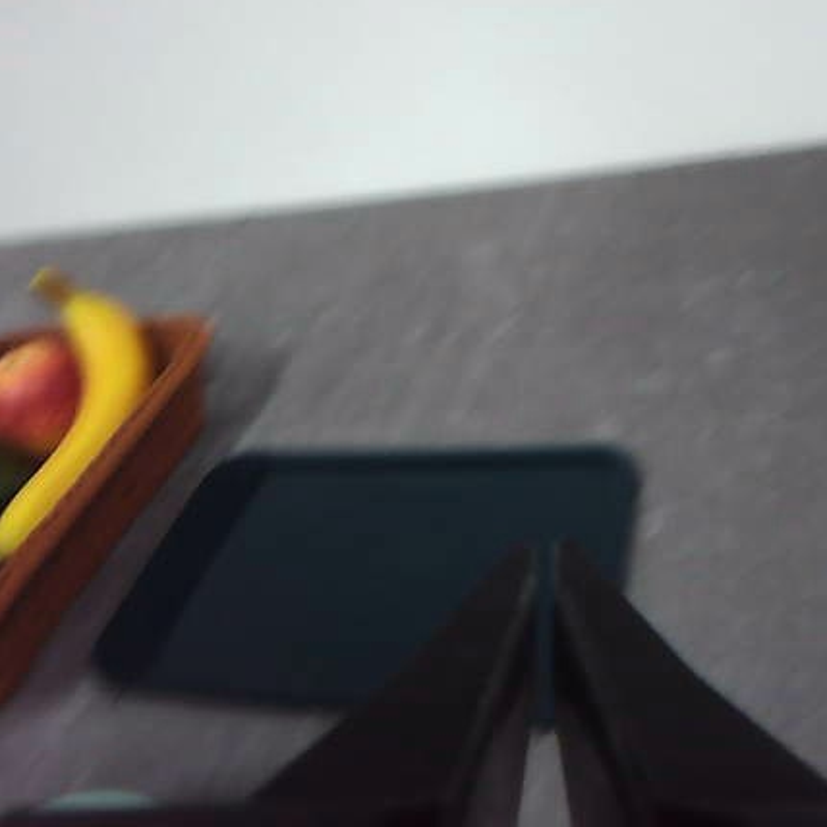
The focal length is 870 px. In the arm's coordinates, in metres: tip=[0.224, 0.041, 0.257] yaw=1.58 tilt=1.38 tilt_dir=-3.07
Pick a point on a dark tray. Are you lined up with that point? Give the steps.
Dark tray: at (389, 567)
Spot straight below the gripper: below the image
Offset right in the image ≈ -0.140 m
Offset up in the image ≈ 0.233 m
Image right, in the arm's axes = (cos(yaw), sin(yaw)) = (cos(1.58), sin(1.58)) = (-0.009, 1.000)
Image up, in the arm's axes = (-sin(yaw), cos(yaw)) = (-1.000, -0.009)
Move = offset right · image right + offset up · image up = -0.140 · (-0.009, 1.000) + 0.233 · (-1.000, -0.009) = (-0.232, -0.142) m
Target = tip + move = (0.224, 0.041) + (-0.232, -0.142) = (-0.008, -0.101) m
Distance to move = √((-0.232)² + (-0.142)²) = 0.272 m
Lined up (within 0.02 m)? 0.272 ≥ 0.02, so no
